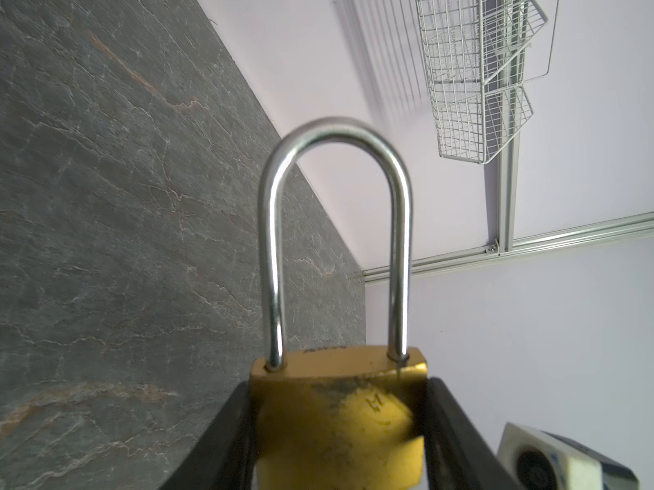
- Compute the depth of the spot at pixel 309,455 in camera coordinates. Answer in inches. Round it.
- around 3 inches
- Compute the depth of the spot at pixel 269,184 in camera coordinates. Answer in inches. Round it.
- around 3 inches
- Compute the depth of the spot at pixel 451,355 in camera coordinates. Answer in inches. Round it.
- around 27 inches
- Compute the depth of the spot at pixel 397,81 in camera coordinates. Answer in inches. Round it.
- around 18 inches
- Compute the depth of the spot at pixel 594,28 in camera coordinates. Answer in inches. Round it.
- around 15 inches
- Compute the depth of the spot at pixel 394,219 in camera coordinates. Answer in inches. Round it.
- around 3 inches
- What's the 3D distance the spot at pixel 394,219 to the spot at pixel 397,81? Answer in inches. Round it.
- around 18 inches
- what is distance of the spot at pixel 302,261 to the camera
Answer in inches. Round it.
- around 19 inches
